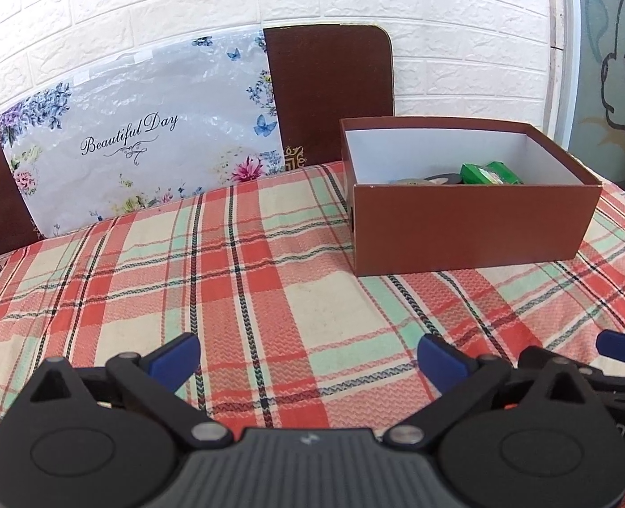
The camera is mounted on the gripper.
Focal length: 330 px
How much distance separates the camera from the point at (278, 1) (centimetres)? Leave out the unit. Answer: 40.0
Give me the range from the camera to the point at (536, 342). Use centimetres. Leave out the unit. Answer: 23.4
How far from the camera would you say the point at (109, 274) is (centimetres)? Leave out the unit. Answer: 35.5
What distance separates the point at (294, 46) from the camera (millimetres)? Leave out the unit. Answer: 434
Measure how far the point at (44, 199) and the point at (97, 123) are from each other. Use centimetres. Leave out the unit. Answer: 17.1
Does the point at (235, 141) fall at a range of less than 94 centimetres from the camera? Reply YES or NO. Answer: YES
